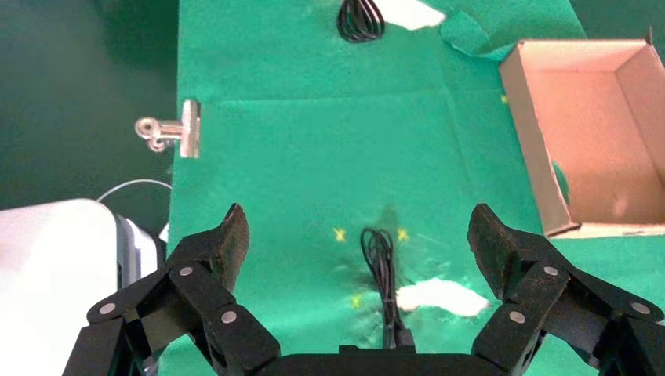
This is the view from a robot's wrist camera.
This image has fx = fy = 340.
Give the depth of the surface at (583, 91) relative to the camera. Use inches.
Roughly 18.7 in
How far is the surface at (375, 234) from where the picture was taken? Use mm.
Roughly 372 mm
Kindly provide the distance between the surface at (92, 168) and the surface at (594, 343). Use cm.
Roughly 45.0 cm
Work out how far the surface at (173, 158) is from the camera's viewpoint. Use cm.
Roughly 38.8 cm
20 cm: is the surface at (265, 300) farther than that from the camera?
Yes
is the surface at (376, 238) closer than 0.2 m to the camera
No
